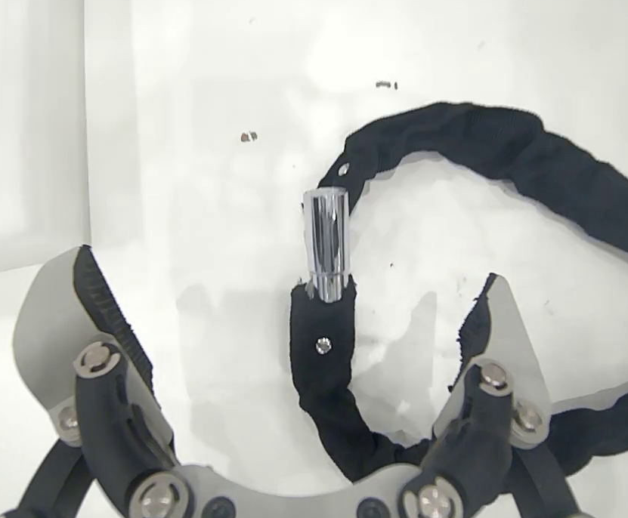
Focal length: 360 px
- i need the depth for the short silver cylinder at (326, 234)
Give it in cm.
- around 14.8 cm
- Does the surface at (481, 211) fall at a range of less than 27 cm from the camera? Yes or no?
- yes
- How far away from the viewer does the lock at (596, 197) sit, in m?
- around 0.162 m
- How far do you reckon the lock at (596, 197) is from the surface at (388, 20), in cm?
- around 14.4 cm
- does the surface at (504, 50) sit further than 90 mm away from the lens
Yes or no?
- yes
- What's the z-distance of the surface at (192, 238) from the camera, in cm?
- around 19.2 cm
